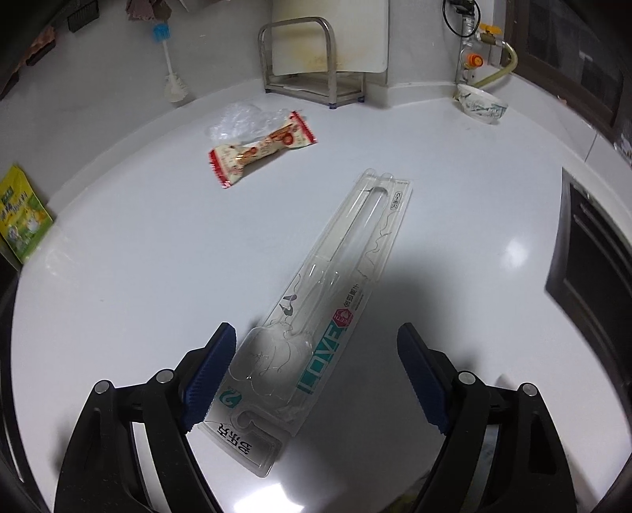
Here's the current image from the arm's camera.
(1) From where this photo was taken, how far away is the white counter located at <118, 276>? In cm, please. Return JSON.
Solution: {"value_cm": 16.8}
(2) Which is farther from the spot the photo was taken from, the small bowl located at <481, 105> or the point at <341, 307>? Return JSON.
Solution: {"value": "small bowl located at <481, 105>"}
(3) What distance is the point at <406, 294> from the camera at? In cm, please. Return JSON.
Solution: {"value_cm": 14.9}
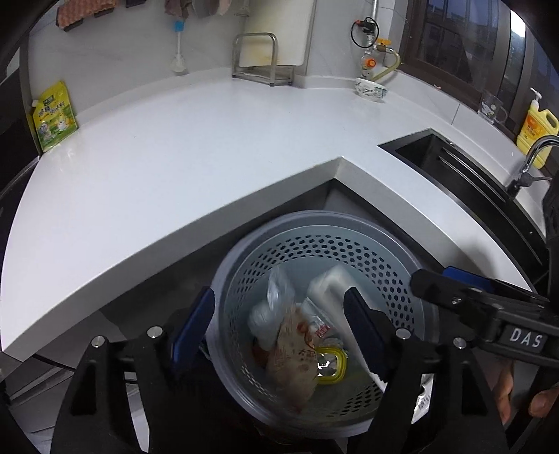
(4) From where this photo was taken, how far away is the white table located at <175, 168>? In cm, please. Return JSON.
Solution: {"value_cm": 20.8}
(5) Which is farther from the spot the photo was taken from, the point at <217, 203> or the grey perforated bin located at <314, 251>? Return JSON.
Solution: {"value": "grey perforated bin located at <314, 251>"}
(6) What distance is the point at <221, 90> from the camera at? In cm, please. Return JSON.
Solution: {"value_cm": 44.8}
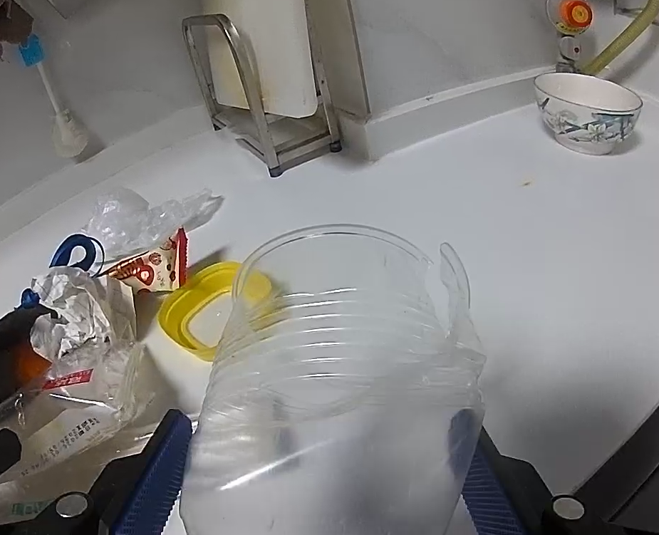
(7) From where this photo was taken, how far away is the point at <207, 37>? In cm, please. Return JSON.
Solution: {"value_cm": 47.1}
(8) Which is farther from the spot the photo was taken from, the point at <239, 534> or the point at <627, 515>? Return JSON.
Solution: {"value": "point at <627, 515>"}
(9) What distance is the point at <256, 443> from the camera at? In cm, please. Return JSON.
Solution: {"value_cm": 9.3}
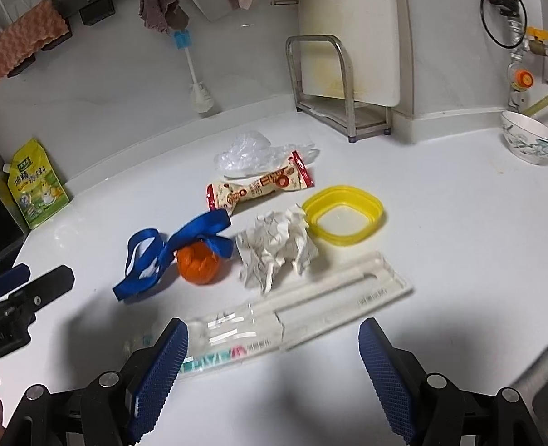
(10) From where this photo was taken, how far away is the cutting-board rack located at <346, 78>? In cm, please. Return JSON.
Solution: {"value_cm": 34.5}
(11) Which is farther from the spot the photo was taken from, the paper located at <276, 247> or the point at <301, 118>? Return JSON.
Solution: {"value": "point at <301, 118>"}
(12) What distance is the point at <325, 108> from the camera at? In cm, please. Return JSON.
Solution: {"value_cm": 48.5}
